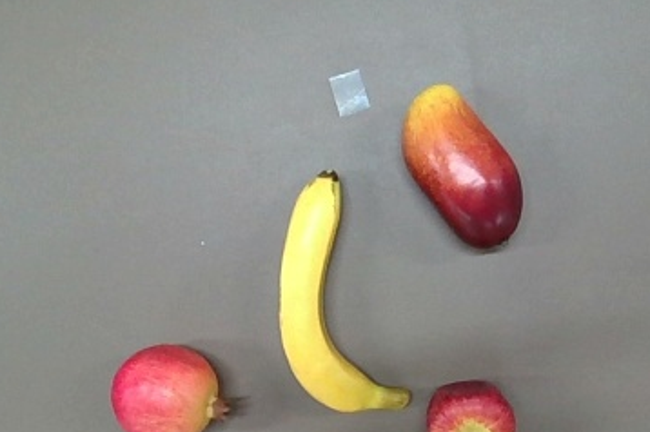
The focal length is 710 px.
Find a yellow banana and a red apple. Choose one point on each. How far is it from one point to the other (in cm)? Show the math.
Yellow banana: at (334, 382), depth ≈ 53.4 cm
Red apple: at (471, 427), depth ≈ 50.5 cm
Difference in the image plane ≈ 10.4 cm
Depth difference = 53.4 − 50.5 = 2.9 cm
Distance = √(difference in the image plane² + depth difference²) = √(10.4² + 2.9²) = 10.8 cm
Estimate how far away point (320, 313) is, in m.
0.533
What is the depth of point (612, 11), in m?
0.512
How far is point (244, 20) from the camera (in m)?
0.525
